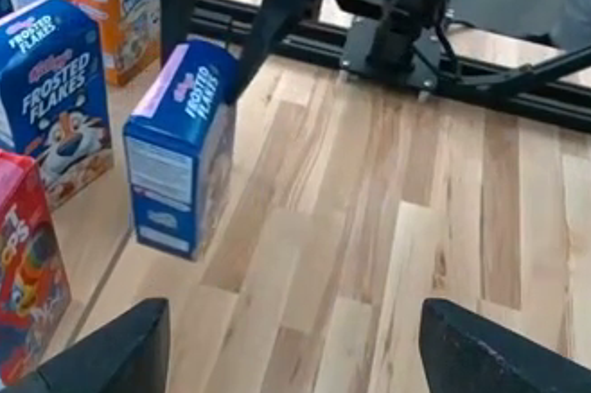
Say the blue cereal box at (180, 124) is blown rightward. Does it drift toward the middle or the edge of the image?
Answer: The middle
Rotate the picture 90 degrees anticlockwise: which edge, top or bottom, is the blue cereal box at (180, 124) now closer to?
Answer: Bottom
